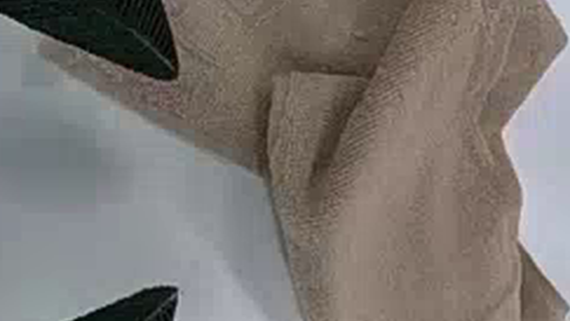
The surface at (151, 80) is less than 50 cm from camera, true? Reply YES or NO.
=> YES
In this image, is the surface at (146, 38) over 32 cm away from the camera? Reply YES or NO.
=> NO
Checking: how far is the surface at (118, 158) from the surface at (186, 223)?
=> 4.2 cm
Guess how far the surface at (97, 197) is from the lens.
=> 22.2 cm
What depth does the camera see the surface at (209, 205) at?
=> 24.7 cm
